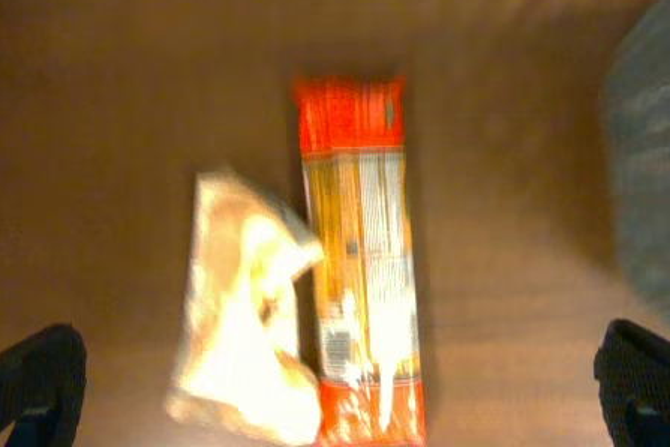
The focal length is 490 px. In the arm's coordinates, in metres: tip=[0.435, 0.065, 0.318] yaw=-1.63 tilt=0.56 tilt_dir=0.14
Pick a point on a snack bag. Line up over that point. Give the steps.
Snack bag: at (349, 110)
Going straight down, the gripper lands at: (404, 253)
Gap right in the picture ≈ -0.045 m
Gap up in the picture ≈ 0.117 m
Picture right, in the arm's axes = (cos(yaw), sin(yaw)) = (cos(-1.63), sin(-1.63)) = (-0.059, -0.998)
Picture up, in the arm's axes = (-sin(yaw), cos(yaw)) = (0.998, -0.059)
Move = gap right × picture right + gap up × picture up = -0.045 × (-0.059, -0.998) + 0.117 × (0.998, -0.059) = (0.119, 0.038) m
Target = tip + move = (0.435, 0.065) + (0.119, 0.038) = (0.554, 0.103) m
Length of the move = √(0.119² + 0.038²) = 0.125 m
Lined up before the move (within 0.02 m)? 0.125 ≥ 0.02, so no
